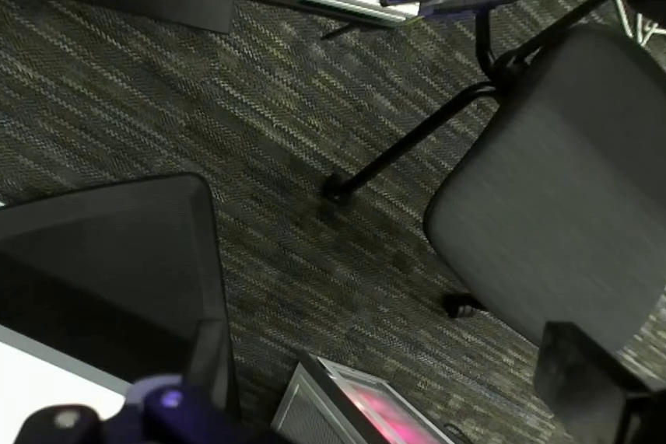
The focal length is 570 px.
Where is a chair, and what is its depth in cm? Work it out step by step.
Location: (574, 187)
Edges: (460, 277), (657, 65)
Size in pixels = sqrt((657 - 460)**2 + (277 - 65)**2) = 289 px
True size ~ 43.8 cm
Depth = focal length * true size / size in pixels = 570 * 43.8 / 289 = 86.4 cm
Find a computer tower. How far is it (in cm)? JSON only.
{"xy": [325, 420], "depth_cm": 109.4}
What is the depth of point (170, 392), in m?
0.12
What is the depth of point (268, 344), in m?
1.31
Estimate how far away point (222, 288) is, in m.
1.23
